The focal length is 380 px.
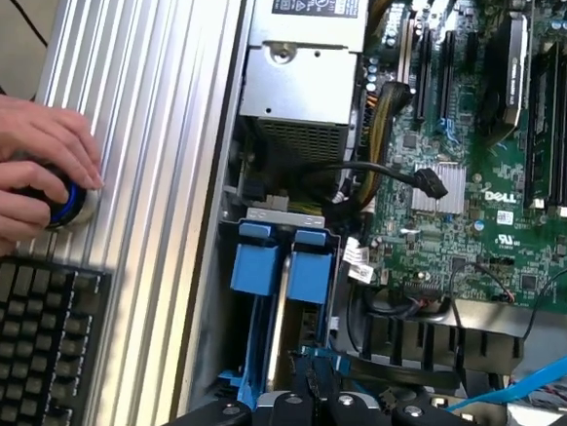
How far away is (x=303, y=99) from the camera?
219 mm

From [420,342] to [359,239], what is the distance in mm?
84

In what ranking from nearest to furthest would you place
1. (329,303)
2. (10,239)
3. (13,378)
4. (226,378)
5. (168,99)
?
1. (329,303)
2. (226,378)
3. (10,239)
4. (13,378)
5. (168,99)

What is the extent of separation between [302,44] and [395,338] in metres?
0.198

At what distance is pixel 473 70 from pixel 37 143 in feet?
1.333

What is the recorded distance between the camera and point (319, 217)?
0.706ft

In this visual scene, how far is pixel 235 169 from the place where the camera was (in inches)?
9.58

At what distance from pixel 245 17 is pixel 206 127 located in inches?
7.55

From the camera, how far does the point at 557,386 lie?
30.2cm

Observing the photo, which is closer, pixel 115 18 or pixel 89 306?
pixel 89 306

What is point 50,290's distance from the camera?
1.163ft

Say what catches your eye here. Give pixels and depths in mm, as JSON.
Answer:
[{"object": "disk", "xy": [283, 285], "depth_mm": 218}]

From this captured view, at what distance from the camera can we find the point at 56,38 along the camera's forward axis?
0.443 metres

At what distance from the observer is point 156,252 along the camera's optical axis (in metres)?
0.387

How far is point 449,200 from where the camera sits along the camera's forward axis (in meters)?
0.334

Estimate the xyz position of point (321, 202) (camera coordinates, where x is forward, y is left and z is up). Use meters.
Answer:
(0.346, -0.035, 0.009)

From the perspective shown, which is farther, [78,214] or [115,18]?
[115,18]

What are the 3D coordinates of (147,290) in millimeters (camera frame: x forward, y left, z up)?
(381, 137, -77)
